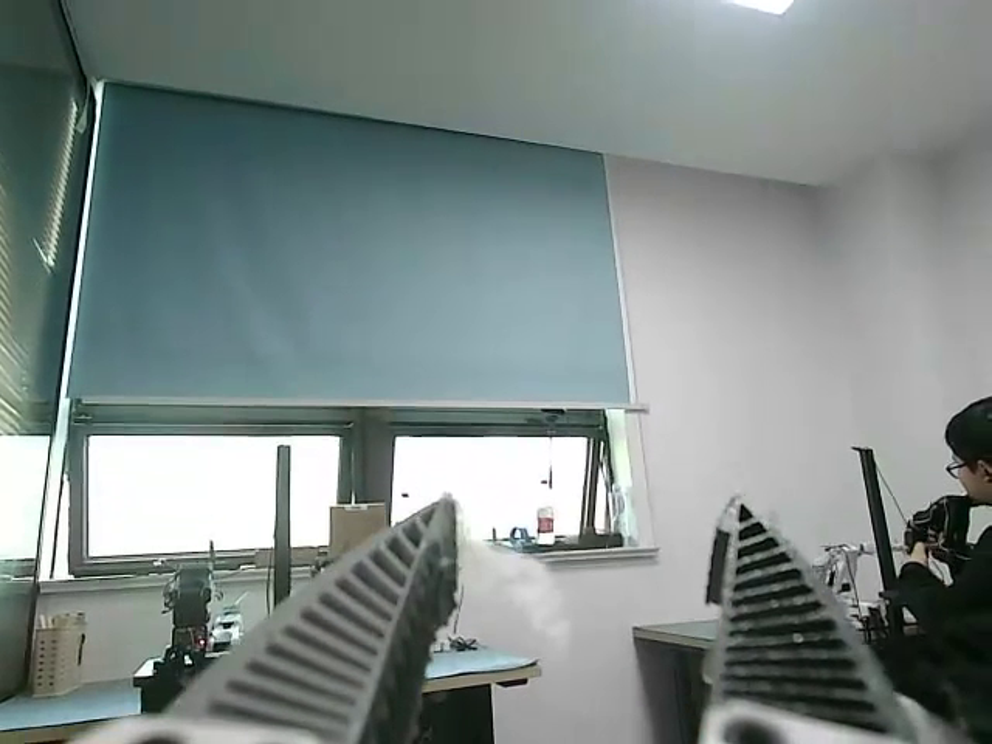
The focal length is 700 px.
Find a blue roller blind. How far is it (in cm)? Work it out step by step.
Location: (343, 250)
Opposite edges: (88, 240), (619, 304)
Apparent size = √((619 − 88)² + (304 − 240)²) = 535 px
True size ≈ 146.4 cm
Distance from the camera = focal length × true size / apparent size = 700 × 146.4 / 535 = 191.6 cm
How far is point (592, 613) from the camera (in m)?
1.948
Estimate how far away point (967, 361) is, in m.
2.120
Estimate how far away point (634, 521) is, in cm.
204.9
